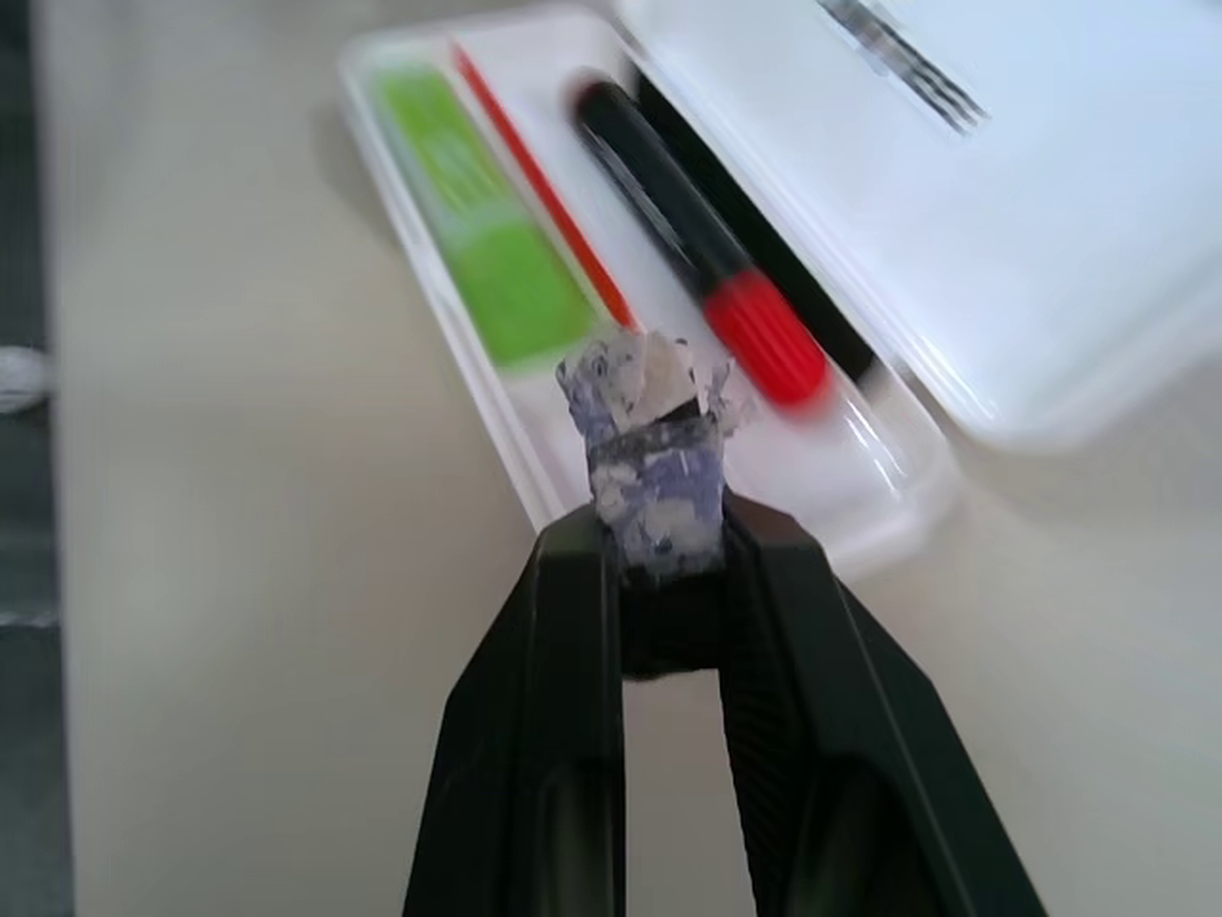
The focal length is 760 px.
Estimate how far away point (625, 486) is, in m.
0.082
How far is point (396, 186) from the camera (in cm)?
22.9
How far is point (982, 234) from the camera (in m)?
0.183
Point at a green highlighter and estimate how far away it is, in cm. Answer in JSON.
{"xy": [527, 304], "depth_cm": 20.4}
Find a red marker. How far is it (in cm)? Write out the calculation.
Position in the image: (749, 314)
Endpoints: (672, 264), (724, 225)
Apparent size = sqrt((724 - 672)**2 + (264 - 225)**2) = 65 px
Physical size ~ 1.7 cm
Depth = focal length * physical size / apparent size = 760 * 1.7 / 65 = 19.9 cm
